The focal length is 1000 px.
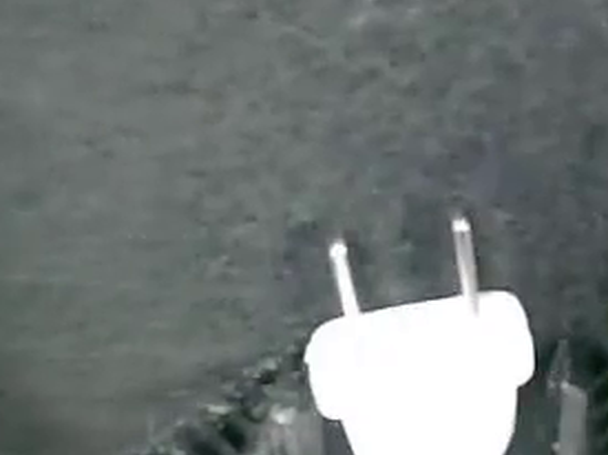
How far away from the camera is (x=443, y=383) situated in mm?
108

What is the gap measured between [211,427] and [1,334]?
27 mm

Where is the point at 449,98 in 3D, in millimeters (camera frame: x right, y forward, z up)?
(15, 102, 13)

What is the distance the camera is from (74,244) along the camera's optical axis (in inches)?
4.39

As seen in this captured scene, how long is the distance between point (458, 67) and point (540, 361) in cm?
3.7

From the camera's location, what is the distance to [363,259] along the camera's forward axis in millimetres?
111

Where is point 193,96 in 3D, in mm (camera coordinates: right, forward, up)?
(-11, 103, 13)

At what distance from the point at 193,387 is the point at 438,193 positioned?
3.8 cm

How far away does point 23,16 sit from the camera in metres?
0.100

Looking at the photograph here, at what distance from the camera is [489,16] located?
9.8cm

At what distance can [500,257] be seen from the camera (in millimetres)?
110

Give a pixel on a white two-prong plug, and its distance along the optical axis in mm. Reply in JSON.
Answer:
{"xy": [416, 356], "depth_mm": 109}

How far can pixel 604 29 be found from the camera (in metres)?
0.098

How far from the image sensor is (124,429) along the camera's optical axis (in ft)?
0.403
